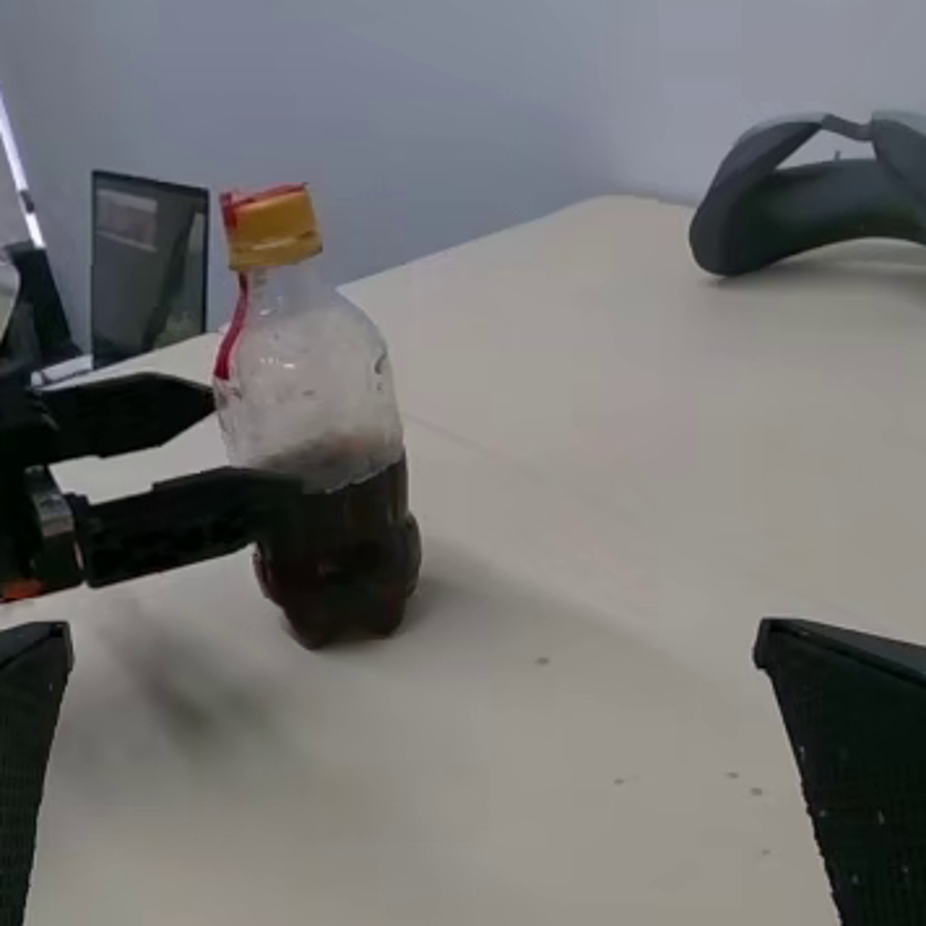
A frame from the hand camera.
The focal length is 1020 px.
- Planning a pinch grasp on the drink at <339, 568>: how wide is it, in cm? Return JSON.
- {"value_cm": 6}
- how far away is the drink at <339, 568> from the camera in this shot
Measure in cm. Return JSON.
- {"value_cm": 35}
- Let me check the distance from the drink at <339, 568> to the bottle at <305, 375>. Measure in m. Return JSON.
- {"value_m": 0.07}
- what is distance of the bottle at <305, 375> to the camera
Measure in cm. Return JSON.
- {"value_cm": 33}
